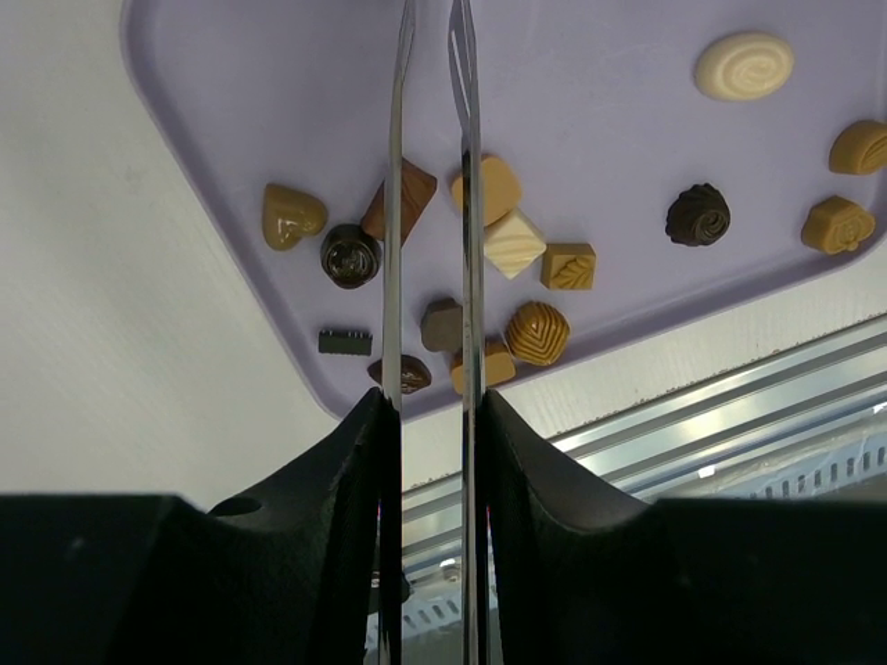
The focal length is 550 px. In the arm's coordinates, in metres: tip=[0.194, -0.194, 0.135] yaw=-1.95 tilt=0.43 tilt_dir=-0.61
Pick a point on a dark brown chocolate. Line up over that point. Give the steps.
Dark brown chocolate: at (700, 214)
Spot straight below the gripper: (407, 259)
Offset right in the image ≈ 0.134 m
Offset up in the image ≈ 0.022 m
Image right, in the arm's axes = (cos(yaw), sin(yaw)) = (cos(-1.95), sin(-1.95)) = (-0.370, -0.929)
Image up, in the arm's axes = (-sin(yaw), cos(yaw)) = (0.929, -0.370)
Move = offset right * image right + offset up * image up = 0.134 * (-0.370, -0.929) + 0.022 * (0.929, -0.370) = (-0.029, -0.133) m
New position = tip + move = (0.194, -0.194) + (-0.029, -0.133) = (0.165, -0.327) m
Distance to move = sqrt((-0.029)^2 + (-0.133)^2) = 0.136 m
Lined up to begin with (within 0.02 m)? 0.136 >= 0.02, so no
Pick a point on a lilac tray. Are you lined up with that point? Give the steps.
Lilac tray: at (264, 90)
Spot straight below the gripper: (407, 259)
Offset right in the image ≈ -0.057 m
Offset up in the image ≈ 0.074 m
Image right, in the arm's axes = (cos(yaw), sin(yaw)) = (cos(-1.95), sin(-1.95)) = (-0.370, -0.929)
Image up, in the arm's axes = (-sin(yaw), cos(yaw)) = (0.929, -0.370)
Move = offset right * image right + offset up * image up = -0.057 * (-0.370, -0.929) + 0.074 * (0.929, -0.370) = (0.090, 0.026) m
New position = tip + move = (0.194, -0.194) + (0.090, 0.026) = (0.284, -0.168) m
Distance to move = sqrt(0.090^2 + 0.026^2) = 0.094 m
Lined up (within 0.02 m)? 0.094 >= 0.02, so no
